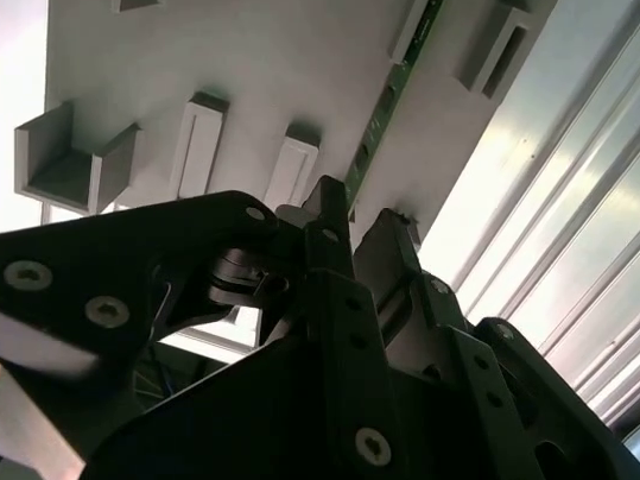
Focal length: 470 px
> Using depth, how far is the spot at 545,165 from the spot at 82,126 (mm)?
237
> In this picture, how far from the camera is the spot at 545,165 (mm)?
240
> What is the distance between the spot at 108,145 and the spot at 153,80, measured point to point (mm)?
38
> In this image, which is closer: the spot at 609,328 or the spot at 82,126?
spot at 82,126
> Find the depth of the spot at 153,80. Report lengths in mm.
222
> I need to know: is the spot at 181,24 nearer the camera than the spot at 420,231 is? Write 1 for yes and 0 for no.
1
> Tell me the distance between the camera and the spot at 108,145. Report lengths in mm.
215
